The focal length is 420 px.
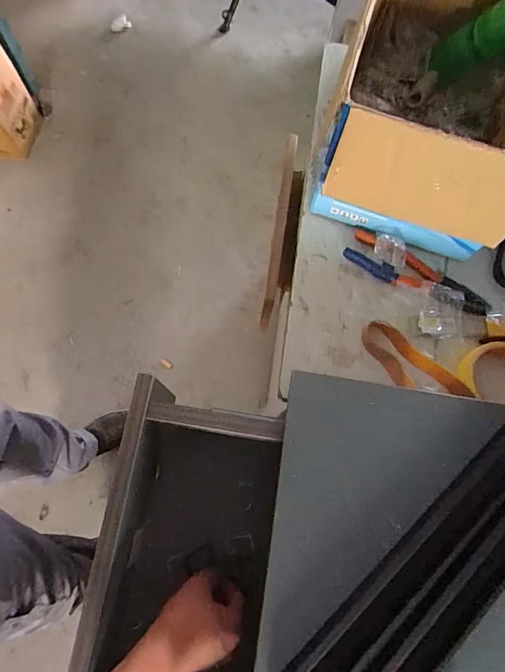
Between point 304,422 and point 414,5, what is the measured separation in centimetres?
58.5

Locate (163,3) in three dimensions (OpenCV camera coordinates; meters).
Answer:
(-0.330, -1.230, 1.511)

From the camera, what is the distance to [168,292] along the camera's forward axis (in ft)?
4.203

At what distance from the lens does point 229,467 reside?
21.22 inches

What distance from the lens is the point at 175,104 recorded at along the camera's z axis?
1.409 meters

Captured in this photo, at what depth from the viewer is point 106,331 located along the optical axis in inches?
48.73

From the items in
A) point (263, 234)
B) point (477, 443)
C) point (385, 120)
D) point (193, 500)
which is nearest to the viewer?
point (385, 120)

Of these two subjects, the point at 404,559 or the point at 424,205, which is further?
the point at 424,205

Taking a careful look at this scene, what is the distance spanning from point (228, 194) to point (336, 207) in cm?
89.2

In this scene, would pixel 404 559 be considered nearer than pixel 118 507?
Yes

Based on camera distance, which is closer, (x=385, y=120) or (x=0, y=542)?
(x=385, y=120)

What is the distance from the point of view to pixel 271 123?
1.387 meters

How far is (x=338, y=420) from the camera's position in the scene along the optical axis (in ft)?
1.391

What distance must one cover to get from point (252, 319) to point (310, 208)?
0.720m

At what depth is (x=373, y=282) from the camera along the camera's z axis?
0.523m

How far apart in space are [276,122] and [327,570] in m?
1.367

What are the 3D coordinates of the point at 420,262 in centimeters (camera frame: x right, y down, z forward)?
(21.2, -9.3, 52.8)

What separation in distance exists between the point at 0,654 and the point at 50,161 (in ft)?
4.663

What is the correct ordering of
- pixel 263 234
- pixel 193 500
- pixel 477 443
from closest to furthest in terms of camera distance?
pixel 477 443 < pixel 193 500 < pixel 263 234

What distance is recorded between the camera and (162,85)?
142.9cm

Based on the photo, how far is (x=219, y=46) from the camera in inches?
56.34

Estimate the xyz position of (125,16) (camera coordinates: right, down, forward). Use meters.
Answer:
(-0.461, -1.155, 1.476)

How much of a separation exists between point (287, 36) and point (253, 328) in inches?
42.01
